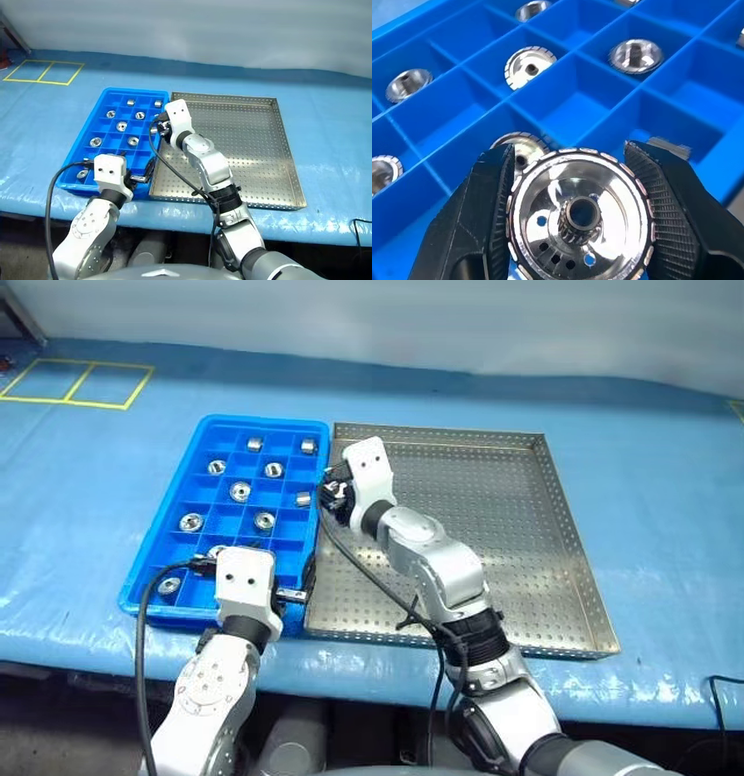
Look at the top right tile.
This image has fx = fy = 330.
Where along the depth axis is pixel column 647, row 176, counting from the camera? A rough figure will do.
Pixel column 647, row 176 sits about 9 cm away.

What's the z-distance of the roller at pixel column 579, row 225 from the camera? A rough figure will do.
8 cm.

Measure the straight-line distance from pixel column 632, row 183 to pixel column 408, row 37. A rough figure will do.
Straight line: 20 cm.

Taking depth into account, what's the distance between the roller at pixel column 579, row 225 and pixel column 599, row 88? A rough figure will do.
Close to 15 cm.

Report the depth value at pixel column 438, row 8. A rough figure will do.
About 23 cm.

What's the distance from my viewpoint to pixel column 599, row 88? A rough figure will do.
Roughly 22 cm from the viewpoint.

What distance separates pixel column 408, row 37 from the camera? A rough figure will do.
Maybe 22 cm.

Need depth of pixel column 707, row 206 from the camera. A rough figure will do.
Roughly 7 cm from the viewpoint.

